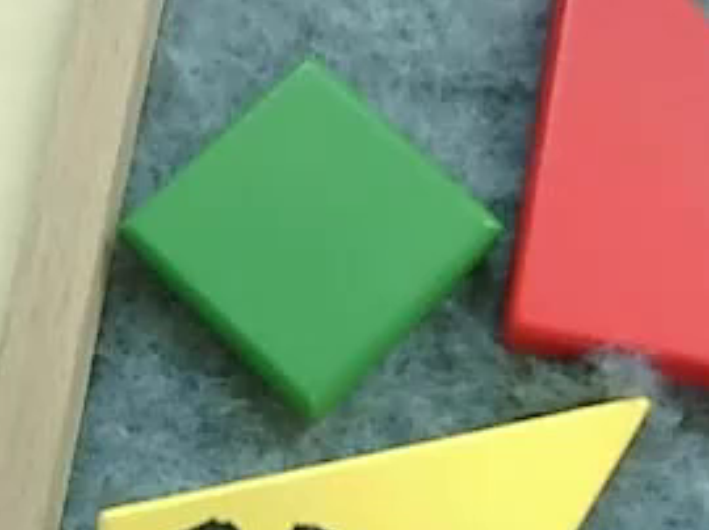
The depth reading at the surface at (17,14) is 16 centimetres.
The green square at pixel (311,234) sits 15 centimetres from the camera.
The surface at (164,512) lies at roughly 14 centimetres from the camera.
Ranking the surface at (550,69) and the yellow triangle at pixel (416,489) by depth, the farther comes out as the surface at (550,69).
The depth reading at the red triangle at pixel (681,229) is 15 centimetres.
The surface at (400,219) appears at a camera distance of 15 centimetres.
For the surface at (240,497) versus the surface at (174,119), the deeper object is the surface at (174,119).
